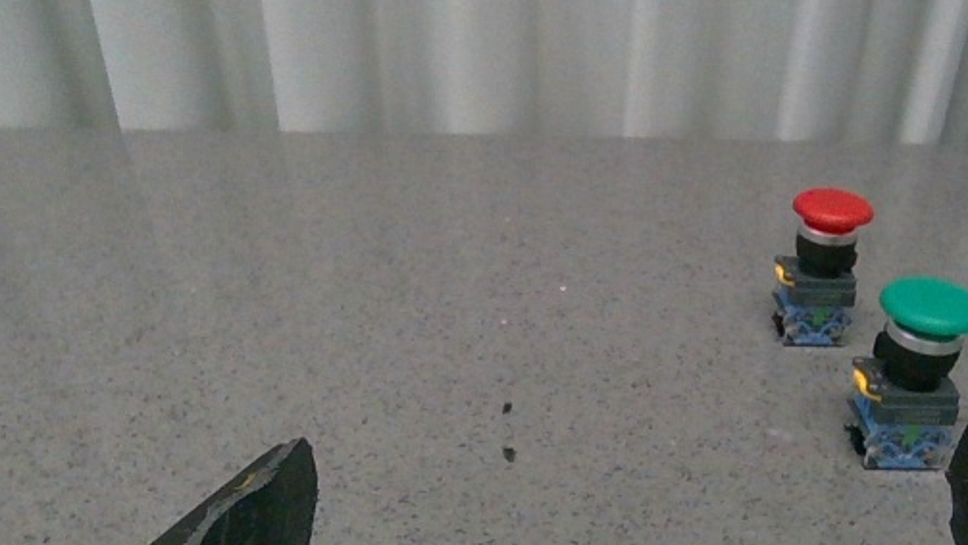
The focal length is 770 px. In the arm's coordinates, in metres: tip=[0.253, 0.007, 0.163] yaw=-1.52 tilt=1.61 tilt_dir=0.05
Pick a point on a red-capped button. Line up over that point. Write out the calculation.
Red-capped button: at (824, 262)
Going straight down, the gripper lands: below the picture
Offset right in the picture ≈ 0.129 m
Offset up in the picture ≈ 0.261 m
Picture right, in the arm's axes = (cos(yaw), sin(yaw)) = (cos(-1.52), sin(-1.52)) = (0.051, -0.999)
Picture up, in the arm's axes = (-sin(yaw), cos(yaw)) = (0.999, 0.051)
Move = offset right × picture right + offset up × picture up = 0.129 × (0.051, -0.999) + 0.261 × (0.999, 0.051) = (0.267, -0.116) m
Target = tip + move = (0.253, 0.007) + (0.267, -0.116) = (0.520, -0.109) m
Distance to move = √(0.267² + (-0.116)²) = 0.291 m
Lined up to begin with (within 0.02 m)? 0.291 ≥ 0.02, so no
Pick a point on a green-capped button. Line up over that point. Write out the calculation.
Green-capped button: at (922, 364)
Going straight down, the gripper lands: below the picture
Offset right in the picture ≈ 0.137 m
Offset up in the picture ≈ 0.168 m
Picture right, in the arm's axes = (cos(yaw), sin(yaw)) = (cos(-1.52), sin(-1.52)) = (0.051, -0.999)
Picture up, in the arm's axes = (-sin(yaw), cos(yaw)) = (0.999, 0.051)
Move = offset right × picture right + offset up × picture up = 0.137 × (0.051, -0.999) + 0.168 × (0.999, 0.051) = (0.175, -0.128) m
Target = tip + move = (0.253, 0.007) + (0.175, -0.128) = (0.428, -0.121) m
Distance to move = √(0.175² + (-0.128)²) = 0.217 m
Lined up to begin with (within 0.02 m)? 0.217 ≥ 0.02, so no
